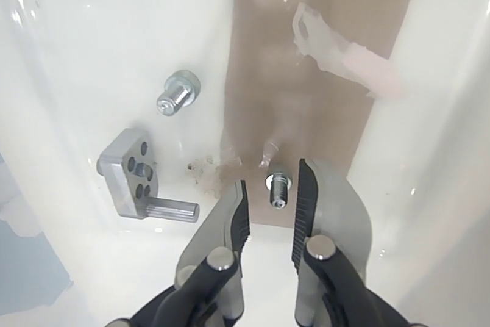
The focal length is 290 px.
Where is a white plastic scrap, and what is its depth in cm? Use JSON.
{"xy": [345, 56], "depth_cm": 10.7}
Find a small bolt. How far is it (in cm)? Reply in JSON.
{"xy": [280, 192], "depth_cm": 13.5}
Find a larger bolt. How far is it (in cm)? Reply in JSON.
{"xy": [177, 95], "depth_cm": 10.7}
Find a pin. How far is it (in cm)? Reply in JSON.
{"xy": [172, 210], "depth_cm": 14.3}
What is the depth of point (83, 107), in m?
0.124
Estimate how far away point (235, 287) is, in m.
0.084
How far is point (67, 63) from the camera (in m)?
0.112
